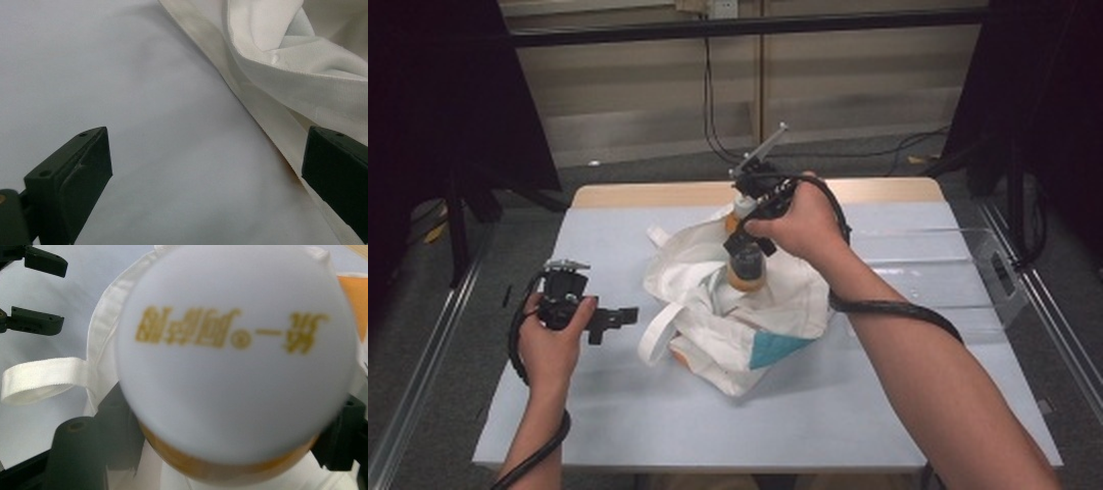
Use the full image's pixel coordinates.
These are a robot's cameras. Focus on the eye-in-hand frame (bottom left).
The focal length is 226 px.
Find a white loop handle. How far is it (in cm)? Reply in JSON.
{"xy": [40, 378], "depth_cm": 17.0}
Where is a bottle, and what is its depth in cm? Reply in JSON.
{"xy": [236, 352], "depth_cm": 6.0}
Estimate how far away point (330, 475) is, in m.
0.218
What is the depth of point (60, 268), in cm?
25.7
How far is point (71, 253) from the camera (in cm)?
34.0
